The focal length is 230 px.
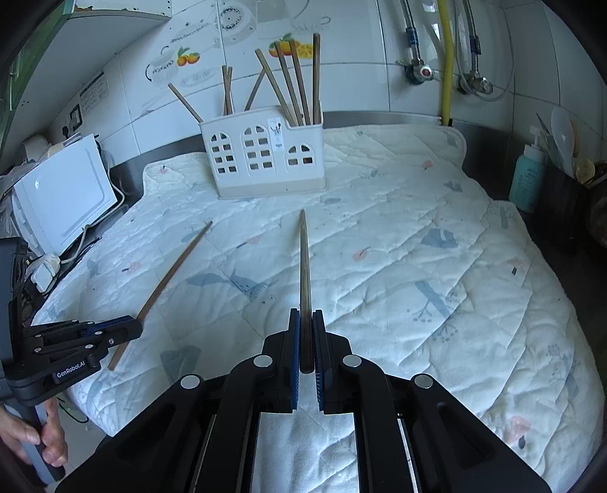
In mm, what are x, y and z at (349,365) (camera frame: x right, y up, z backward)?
(16, -38, -76)

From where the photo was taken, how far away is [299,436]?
0.353ft

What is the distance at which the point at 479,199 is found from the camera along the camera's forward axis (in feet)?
0.940

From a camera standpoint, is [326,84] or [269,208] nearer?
[269,208]

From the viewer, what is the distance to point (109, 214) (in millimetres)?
509

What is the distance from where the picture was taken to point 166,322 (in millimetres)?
187

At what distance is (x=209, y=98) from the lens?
409mm

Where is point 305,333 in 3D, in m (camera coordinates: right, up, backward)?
(0.001, -0.040, -0.118)

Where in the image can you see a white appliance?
(65, 193)

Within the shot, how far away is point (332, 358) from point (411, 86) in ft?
1.666

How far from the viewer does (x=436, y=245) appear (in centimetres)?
22.1

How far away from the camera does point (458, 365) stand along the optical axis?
0.122m

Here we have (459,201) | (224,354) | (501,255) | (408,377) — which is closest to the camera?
(408,377)

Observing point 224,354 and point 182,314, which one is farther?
point 182,314

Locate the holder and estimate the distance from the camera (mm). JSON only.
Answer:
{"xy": [266, 159], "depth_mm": 330}

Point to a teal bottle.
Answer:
(527, 182)

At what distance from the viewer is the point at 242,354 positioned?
15.8 cm

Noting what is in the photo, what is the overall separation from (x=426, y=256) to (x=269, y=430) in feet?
0.670

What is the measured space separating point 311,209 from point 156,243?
0.233 metres

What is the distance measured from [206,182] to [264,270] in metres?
0.362
